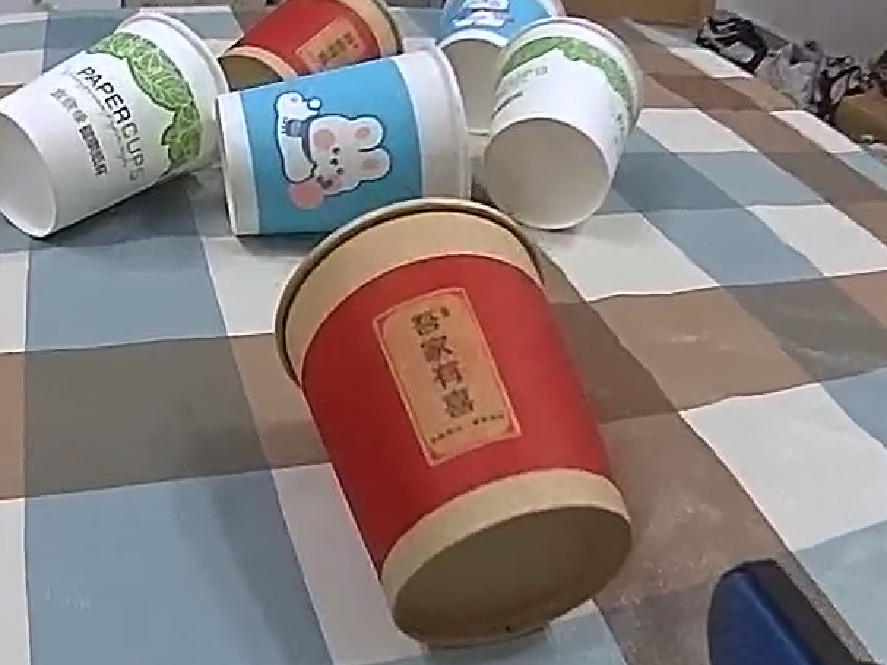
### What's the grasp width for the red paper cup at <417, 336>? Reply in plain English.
Something like 0.063 m.

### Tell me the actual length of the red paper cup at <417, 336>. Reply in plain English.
It's about 0.113 m long.

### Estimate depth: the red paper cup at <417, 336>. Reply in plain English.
The camera is 0.213 m from the red paper cup at <417, 336>.

